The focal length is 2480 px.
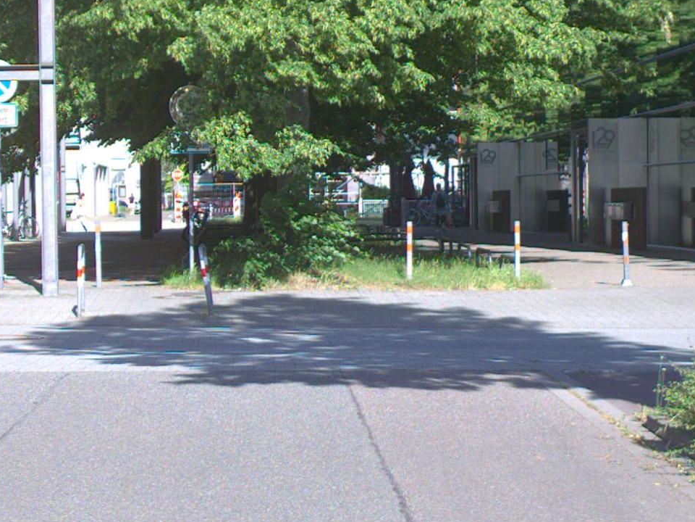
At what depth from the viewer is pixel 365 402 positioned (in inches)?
630

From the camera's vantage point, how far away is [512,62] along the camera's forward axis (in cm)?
3611

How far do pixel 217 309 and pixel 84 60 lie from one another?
784cm

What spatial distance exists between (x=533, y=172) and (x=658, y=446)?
203ft

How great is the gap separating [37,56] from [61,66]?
12.2 feet

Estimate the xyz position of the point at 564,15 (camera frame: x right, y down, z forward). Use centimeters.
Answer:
(319, -359, 3662)

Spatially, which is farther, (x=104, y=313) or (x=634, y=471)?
(x=104, y=313)

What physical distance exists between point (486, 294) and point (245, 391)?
1652 centimetres

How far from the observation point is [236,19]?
3154cm

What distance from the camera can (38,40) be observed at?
37.0 metres

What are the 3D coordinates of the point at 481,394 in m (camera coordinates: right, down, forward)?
(0.89, 0.87, 16.45)

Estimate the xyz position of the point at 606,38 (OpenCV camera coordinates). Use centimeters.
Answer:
(378, -323, 3637)

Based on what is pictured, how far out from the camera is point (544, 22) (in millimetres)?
35770

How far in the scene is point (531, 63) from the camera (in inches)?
1422

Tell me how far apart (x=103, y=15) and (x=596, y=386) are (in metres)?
17.3

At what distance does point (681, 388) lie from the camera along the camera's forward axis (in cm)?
1708

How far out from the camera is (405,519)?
36.0 feet

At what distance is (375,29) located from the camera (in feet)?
103

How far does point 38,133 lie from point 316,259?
304 inches
